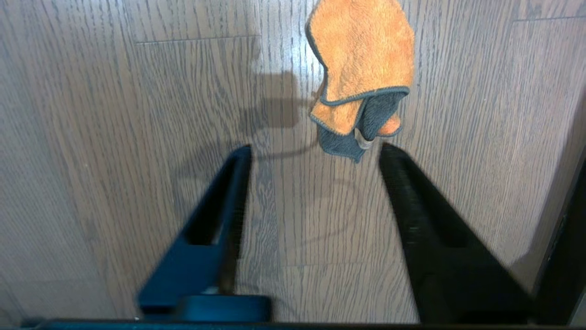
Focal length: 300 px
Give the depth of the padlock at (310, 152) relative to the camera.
I'd need a view that shows the padlock, and this one doesn't.
I want to know how far the floor at (138, 114) is from point (103, 161).
7.4 centimetres
Which is closer to where the photo was taken from, point (515, 246) or point (254, 54)?
point (254, 54)
Point to the cloth, then give the depth in cm.
(362, 69), 26.7 centimetres
